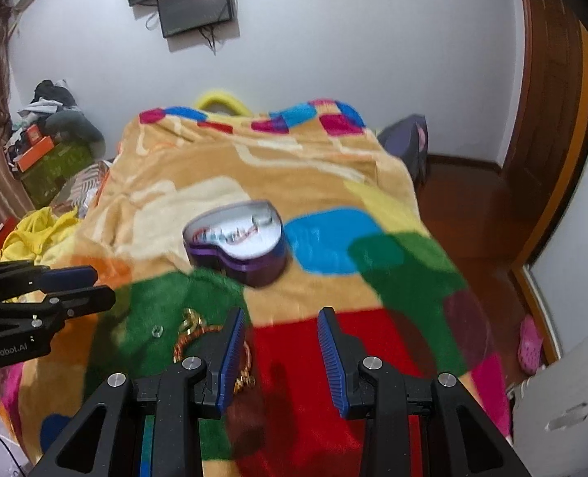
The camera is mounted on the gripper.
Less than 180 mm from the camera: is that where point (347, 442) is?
yep
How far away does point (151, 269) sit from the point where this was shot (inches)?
9.4 in
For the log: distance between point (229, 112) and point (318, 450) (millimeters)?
1541 mm
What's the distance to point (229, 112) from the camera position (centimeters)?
132.4 cm
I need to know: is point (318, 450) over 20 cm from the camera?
nope
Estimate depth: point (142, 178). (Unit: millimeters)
392 mm
